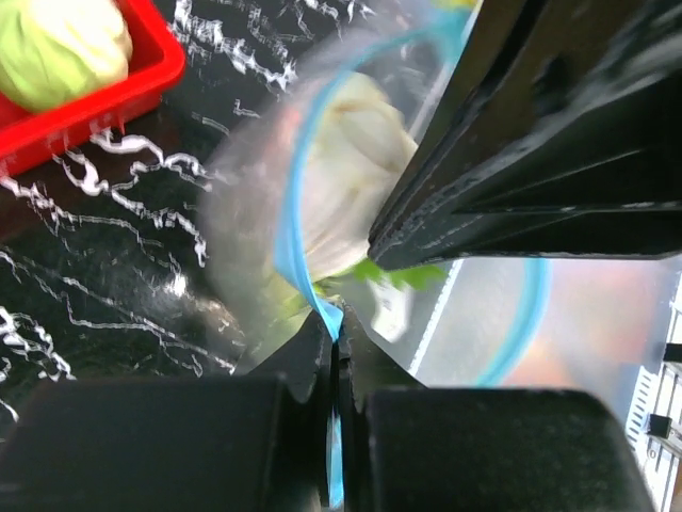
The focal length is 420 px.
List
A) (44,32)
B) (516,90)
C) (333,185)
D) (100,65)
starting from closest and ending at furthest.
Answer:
(516,90), (333,185), (44,32), (100,65)

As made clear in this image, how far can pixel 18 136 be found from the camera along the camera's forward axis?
25.4cm

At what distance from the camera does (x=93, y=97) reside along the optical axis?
0.27m

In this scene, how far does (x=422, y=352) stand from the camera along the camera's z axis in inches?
17.30

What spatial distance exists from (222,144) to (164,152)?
5.1 cm

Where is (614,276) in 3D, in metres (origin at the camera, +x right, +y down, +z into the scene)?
(0.385, 0.024, 0.582)

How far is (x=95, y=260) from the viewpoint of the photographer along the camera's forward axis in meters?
0.33

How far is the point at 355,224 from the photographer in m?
0.13

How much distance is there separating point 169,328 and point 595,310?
530mm

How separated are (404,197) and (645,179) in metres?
0.05

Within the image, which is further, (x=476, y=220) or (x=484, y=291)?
(x=484, y=291)

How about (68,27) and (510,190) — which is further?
(68,27)

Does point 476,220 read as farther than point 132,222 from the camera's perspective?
No

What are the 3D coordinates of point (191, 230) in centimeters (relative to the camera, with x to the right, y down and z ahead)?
(-13.3, -2.5, 36.4)

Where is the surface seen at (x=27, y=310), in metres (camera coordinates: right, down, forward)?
(-0.238, 0.038, 0.309)

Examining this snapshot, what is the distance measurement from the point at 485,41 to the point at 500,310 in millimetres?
451

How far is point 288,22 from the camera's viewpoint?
42.6 cm

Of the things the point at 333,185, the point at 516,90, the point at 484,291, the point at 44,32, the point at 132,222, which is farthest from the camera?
the point at 484,291

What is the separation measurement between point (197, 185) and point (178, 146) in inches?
1.48

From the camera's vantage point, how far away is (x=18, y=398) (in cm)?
30.1

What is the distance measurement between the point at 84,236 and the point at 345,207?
289 mm

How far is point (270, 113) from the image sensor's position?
0.41 m

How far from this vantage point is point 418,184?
0.336 ft
